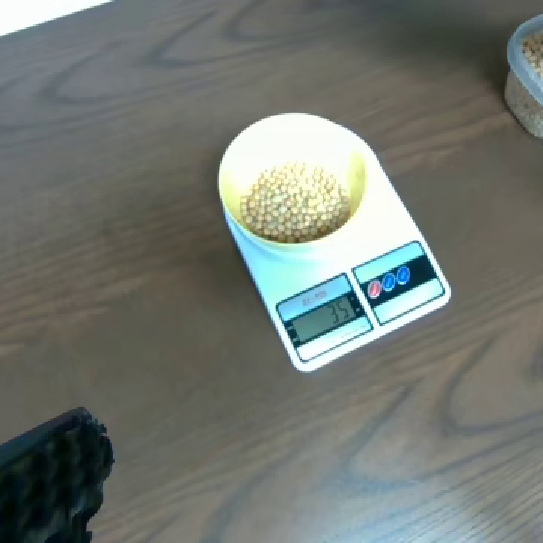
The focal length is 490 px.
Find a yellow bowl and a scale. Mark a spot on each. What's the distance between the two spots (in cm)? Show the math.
Yellow bowl: pixel (293, 136), depth ~ 41.6 cm
Scale: pixel (349, 284), depth ~ 42.4 cm
Gap across the image ~ 13.4 cm
Depth gap = 42.4 - 41.6 = 0.8 cm
Total distance = sqrt(gap across the image**2 + depth gap**2) = sqrt(13.4**2 + 0.8**2) = 13.4 cm
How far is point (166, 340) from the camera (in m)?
0.419
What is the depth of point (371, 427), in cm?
40.2
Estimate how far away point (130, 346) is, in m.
0.415
